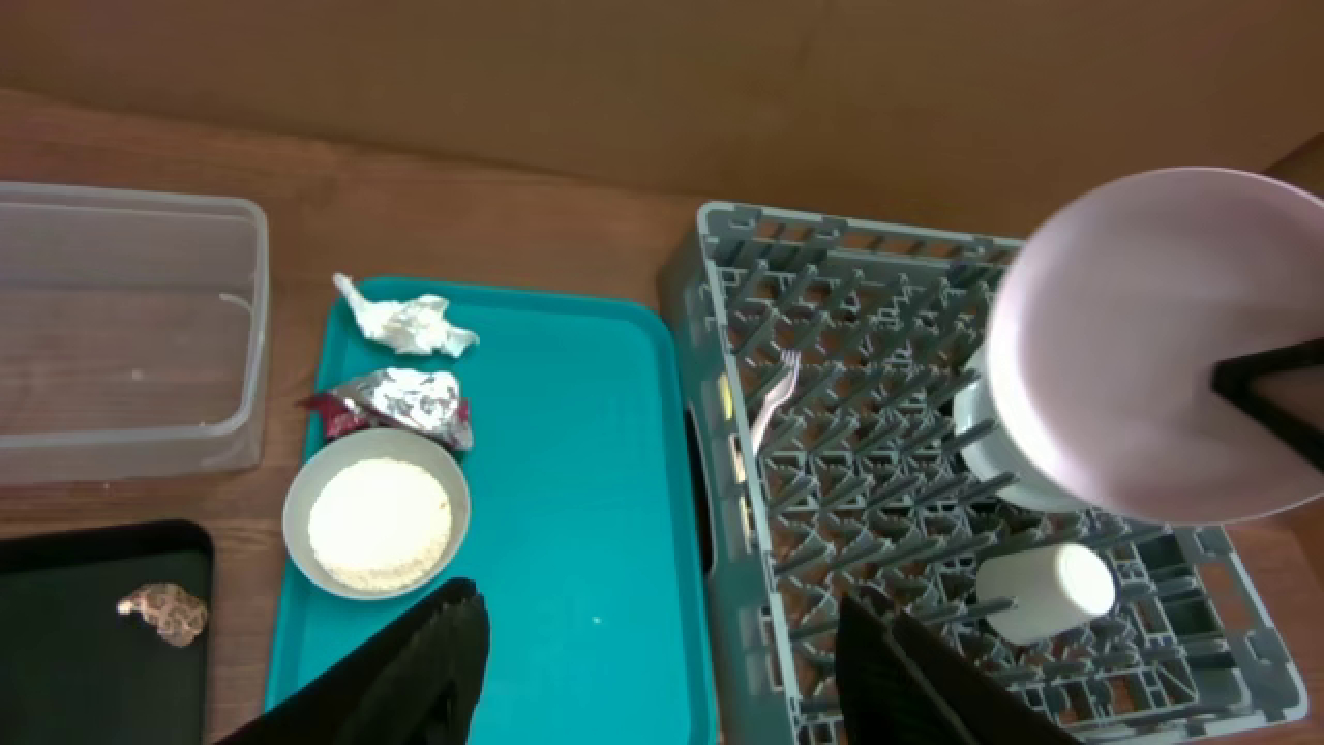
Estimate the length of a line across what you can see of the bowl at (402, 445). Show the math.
Physical size ≈ 12.0 cm
Edges: (284, 514), (468, 514)
Apparent size = 468 − 284 = 184 px
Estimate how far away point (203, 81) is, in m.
0.592
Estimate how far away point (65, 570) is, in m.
0.425
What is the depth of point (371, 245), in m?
0.613
